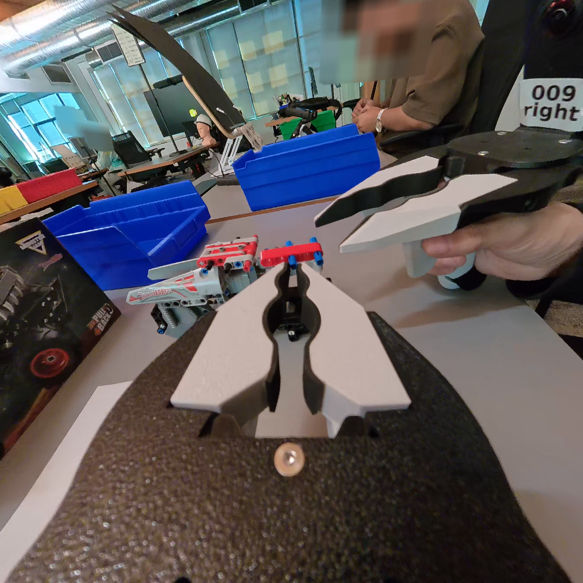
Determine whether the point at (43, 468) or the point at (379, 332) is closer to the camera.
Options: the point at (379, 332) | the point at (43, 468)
the point at (379, 332)
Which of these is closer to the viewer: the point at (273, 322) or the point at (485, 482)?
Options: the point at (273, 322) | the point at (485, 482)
the point at (485, 482)
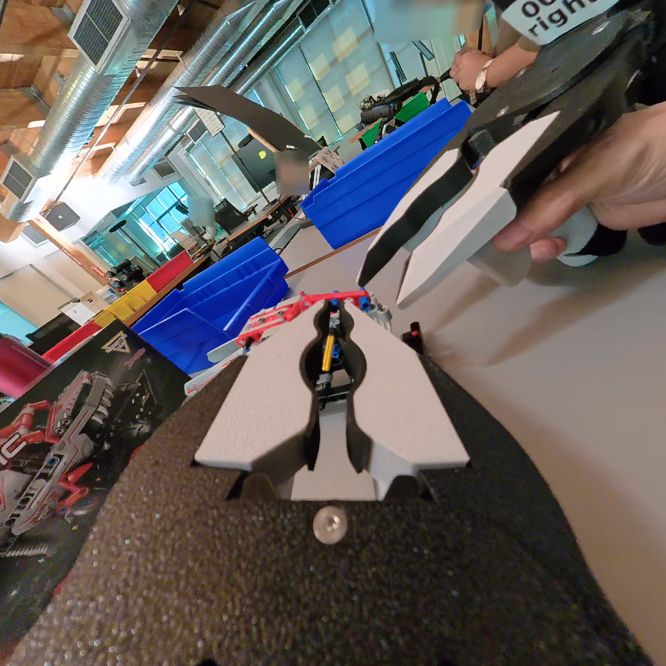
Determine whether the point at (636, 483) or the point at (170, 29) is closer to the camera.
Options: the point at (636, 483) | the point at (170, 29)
the point at (636, 483)
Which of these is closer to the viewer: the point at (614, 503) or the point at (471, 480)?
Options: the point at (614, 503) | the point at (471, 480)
the point at (471, 480)
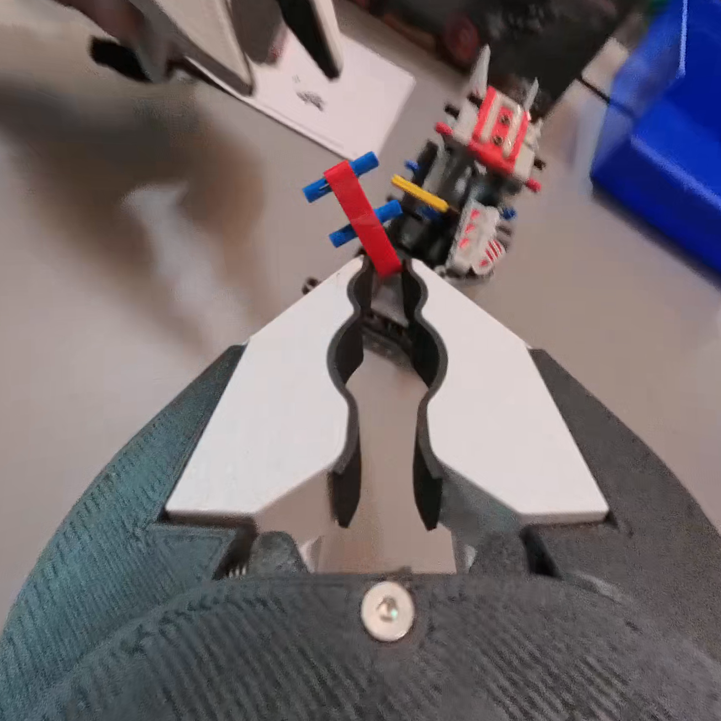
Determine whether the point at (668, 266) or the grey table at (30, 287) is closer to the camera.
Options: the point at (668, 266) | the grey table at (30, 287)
the grey table at (30, 287)
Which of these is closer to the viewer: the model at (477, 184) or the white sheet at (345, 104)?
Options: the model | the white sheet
the model
